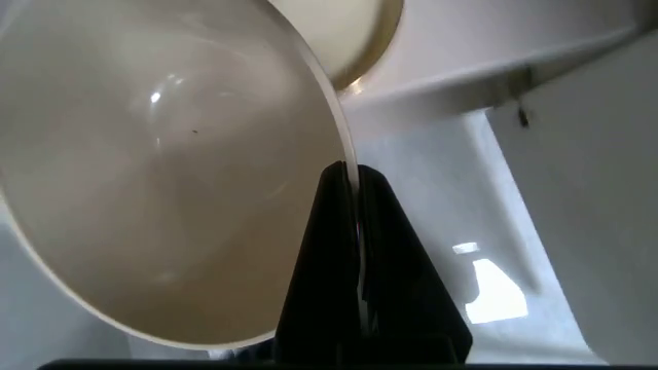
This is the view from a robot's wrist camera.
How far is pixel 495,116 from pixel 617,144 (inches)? about 9.2in
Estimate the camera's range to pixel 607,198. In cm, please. about 32.9cm
